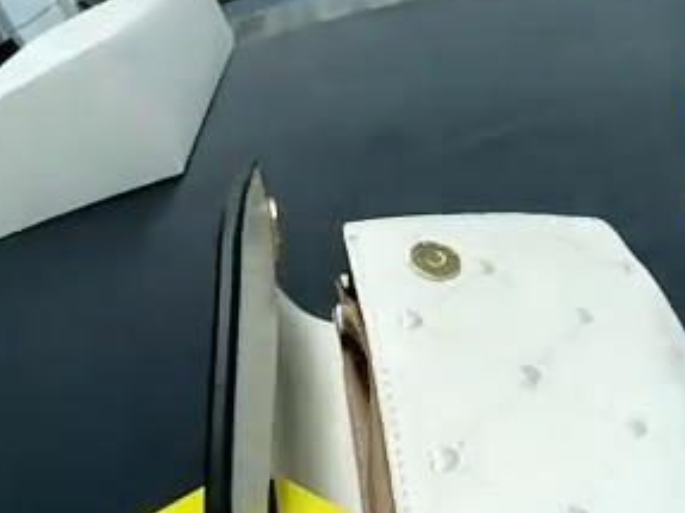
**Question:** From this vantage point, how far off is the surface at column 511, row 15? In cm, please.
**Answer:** 56.5cm.

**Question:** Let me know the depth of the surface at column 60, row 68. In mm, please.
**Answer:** 370mm.

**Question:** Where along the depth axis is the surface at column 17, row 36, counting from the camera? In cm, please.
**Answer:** 364.2cm.

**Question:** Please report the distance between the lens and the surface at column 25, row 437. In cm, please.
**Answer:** 26.6cm.

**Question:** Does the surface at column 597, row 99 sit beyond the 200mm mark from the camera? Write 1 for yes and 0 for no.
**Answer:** 1

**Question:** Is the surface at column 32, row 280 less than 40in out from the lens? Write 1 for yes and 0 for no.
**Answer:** 1

